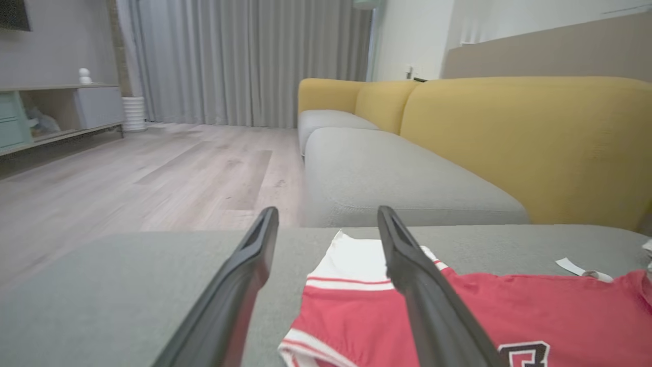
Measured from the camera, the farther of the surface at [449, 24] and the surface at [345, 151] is the surface at [449, 24].
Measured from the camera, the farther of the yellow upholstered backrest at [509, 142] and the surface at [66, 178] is the surface at [66, 178].
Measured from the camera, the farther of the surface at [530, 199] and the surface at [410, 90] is the surface at [410, 90].
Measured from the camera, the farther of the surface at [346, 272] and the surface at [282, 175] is the surface at [282, 175].
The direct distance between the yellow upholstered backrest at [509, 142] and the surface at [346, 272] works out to 79cm.
